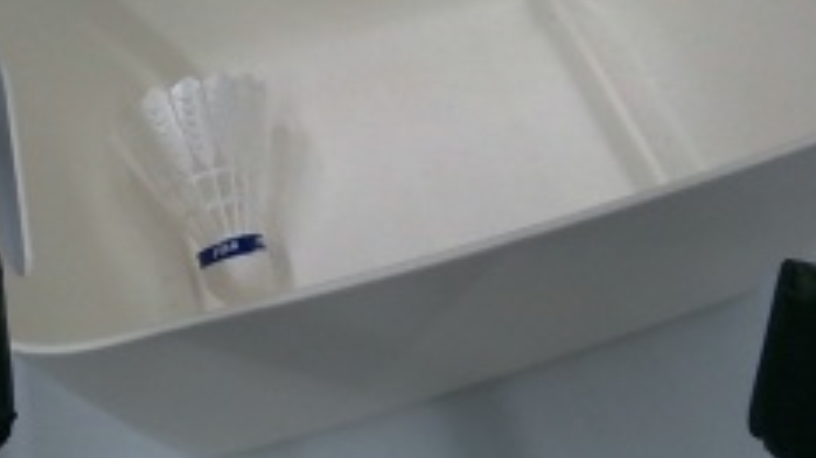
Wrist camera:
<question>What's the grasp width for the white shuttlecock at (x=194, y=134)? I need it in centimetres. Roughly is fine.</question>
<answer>5</answer>
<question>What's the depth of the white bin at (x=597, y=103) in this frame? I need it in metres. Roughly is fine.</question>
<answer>0.32</answer>
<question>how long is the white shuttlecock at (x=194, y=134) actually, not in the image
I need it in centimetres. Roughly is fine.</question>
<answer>8</answer>
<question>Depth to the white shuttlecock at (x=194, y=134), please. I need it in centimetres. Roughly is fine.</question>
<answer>30</answer>
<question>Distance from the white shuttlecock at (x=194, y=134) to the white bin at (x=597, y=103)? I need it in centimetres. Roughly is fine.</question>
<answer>17</answer>
